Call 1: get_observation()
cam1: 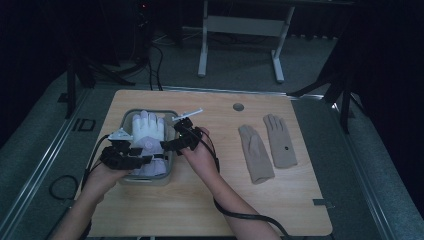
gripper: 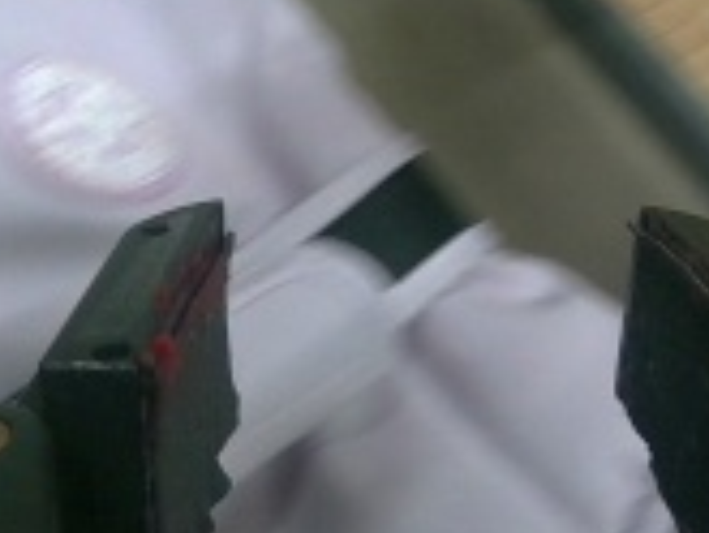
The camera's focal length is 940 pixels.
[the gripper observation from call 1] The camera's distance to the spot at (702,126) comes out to 0.16 m.
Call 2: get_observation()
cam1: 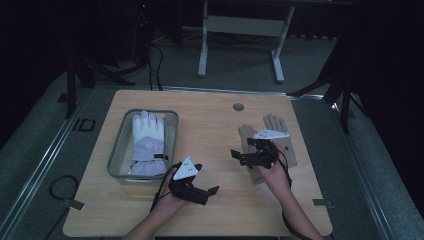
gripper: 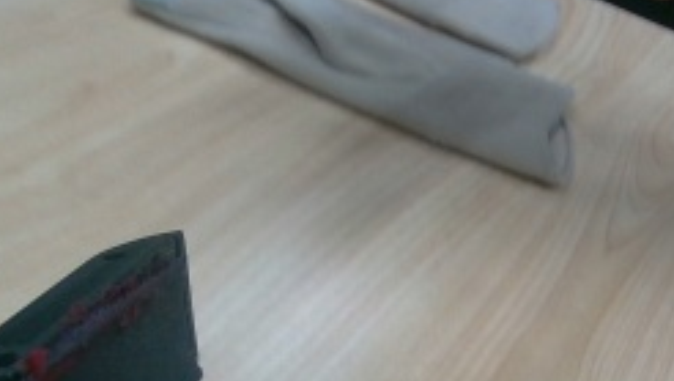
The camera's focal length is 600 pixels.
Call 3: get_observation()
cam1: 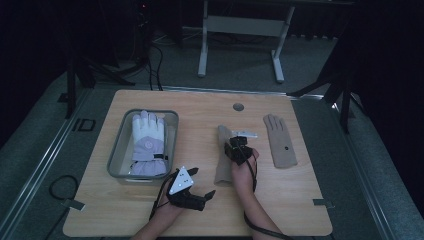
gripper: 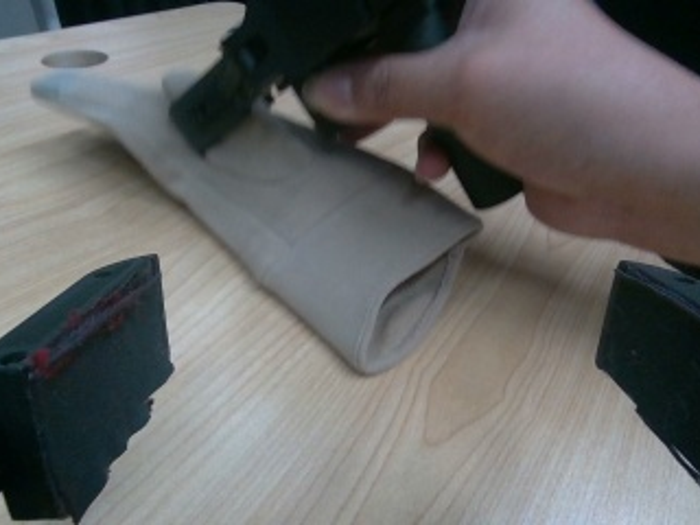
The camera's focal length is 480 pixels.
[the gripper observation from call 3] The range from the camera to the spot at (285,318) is 0.18 m.
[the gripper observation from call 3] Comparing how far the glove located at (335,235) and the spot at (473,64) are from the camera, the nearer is the spot at (473,64).
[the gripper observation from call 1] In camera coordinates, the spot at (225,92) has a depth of 0.17 m.
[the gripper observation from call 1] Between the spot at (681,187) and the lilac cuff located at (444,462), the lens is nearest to the lilac cuff located at (444,462).
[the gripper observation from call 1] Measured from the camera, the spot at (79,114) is 0.15 m away.
